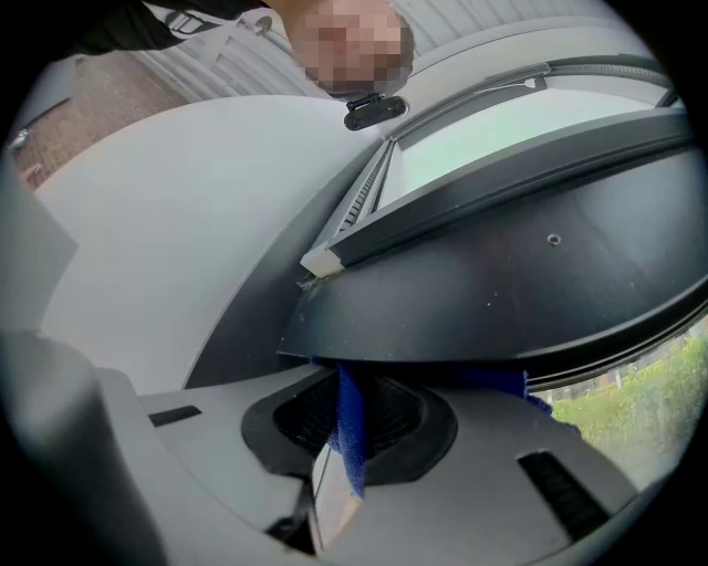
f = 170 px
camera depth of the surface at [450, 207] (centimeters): 8.3
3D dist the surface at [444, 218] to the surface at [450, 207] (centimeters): 0.7
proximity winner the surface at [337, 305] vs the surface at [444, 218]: surface at [444, 218]
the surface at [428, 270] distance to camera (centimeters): 7.9
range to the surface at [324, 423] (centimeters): 7.8
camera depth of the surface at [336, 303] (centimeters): 11.0
